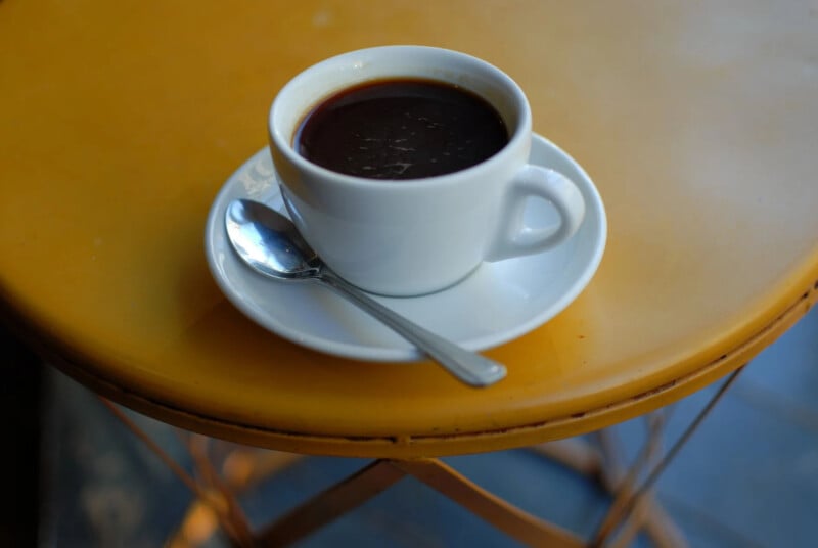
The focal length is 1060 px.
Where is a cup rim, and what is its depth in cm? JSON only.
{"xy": [417, 182], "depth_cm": 35.2}
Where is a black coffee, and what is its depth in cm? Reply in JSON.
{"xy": [402, 130], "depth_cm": 40.2}
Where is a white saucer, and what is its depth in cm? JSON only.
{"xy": [441, 313], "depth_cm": 38.0}
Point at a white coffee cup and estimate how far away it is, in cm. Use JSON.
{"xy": [428, 206], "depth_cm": 35.7}
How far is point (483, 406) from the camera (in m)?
0.361
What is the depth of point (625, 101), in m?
0.491
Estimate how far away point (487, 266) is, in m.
0.400
